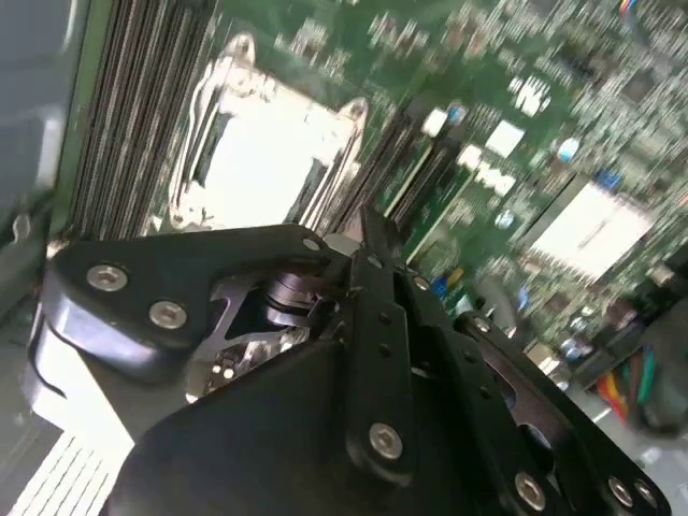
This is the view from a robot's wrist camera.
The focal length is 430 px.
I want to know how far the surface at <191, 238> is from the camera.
10 centimetres
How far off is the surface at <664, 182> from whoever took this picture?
20 centimetres
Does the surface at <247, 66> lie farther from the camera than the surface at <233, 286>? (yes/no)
yes
